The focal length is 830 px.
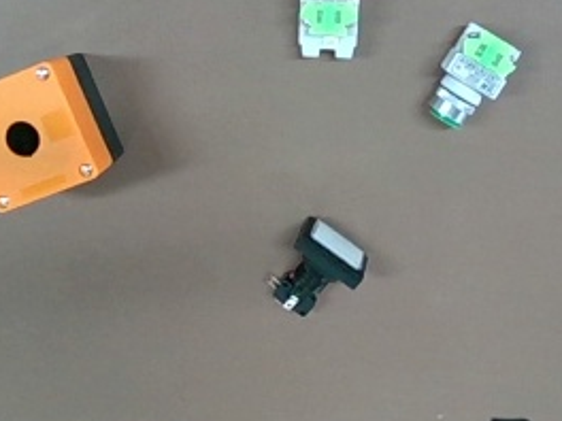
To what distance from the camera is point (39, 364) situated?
2.012 feet

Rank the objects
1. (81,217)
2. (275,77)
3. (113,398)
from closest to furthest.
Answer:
(275,77)
(81,217)
(113,398)

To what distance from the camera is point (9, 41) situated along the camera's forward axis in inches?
21.47

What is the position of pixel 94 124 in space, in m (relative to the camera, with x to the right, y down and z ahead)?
(-0.118, -0.055, 0.523)

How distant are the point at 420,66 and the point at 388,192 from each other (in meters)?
0.087

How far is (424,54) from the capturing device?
1.739 feet

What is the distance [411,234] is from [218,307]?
14.5 cm

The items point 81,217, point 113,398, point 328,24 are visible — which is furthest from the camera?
point 113,398

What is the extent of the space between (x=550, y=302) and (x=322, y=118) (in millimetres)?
204

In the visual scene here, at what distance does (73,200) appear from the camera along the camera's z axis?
1.887ft

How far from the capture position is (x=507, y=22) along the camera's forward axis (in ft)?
1.708

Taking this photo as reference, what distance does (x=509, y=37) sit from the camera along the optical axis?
0.523m

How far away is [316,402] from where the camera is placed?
23.92 inches

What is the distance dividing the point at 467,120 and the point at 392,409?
0.216m

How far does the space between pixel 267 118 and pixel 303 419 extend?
22.3 cm

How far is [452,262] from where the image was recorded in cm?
57.0

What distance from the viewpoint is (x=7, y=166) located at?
1.656ft

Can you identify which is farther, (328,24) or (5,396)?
(5,396)

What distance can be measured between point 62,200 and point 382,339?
0.795 feet

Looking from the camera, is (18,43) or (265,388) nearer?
(18,43)

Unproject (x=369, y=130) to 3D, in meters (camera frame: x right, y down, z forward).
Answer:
(0.059, -0.054, 0.547)

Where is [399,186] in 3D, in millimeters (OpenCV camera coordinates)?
(80, -17, 557)

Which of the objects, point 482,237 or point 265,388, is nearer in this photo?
point 482,237
